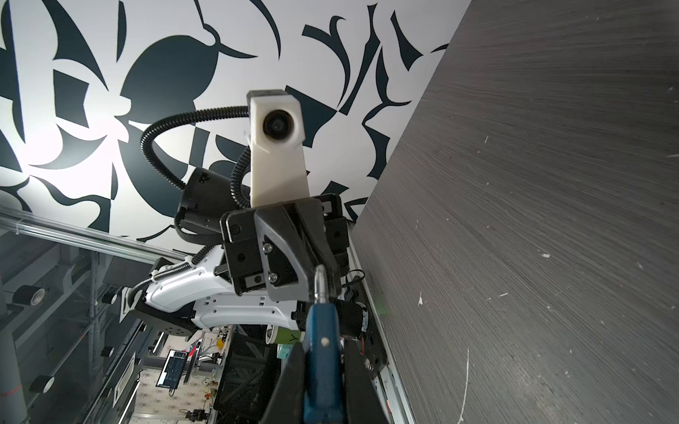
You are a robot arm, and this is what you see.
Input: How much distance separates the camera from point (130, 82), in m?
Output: Roughly 0.497 m from the viewpoint.
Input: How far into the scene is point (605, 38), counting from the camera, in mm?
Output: That's 271 mm.
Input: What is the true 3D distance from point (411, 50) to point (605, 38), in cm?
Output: ~37.7 cm
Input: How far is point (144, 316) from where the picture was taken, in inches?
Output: It's about 14.5 in away.
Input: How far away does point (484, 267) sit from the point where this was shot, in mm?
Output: It's 312 mm away.
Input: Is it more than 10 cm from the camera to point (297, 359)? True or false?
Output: False
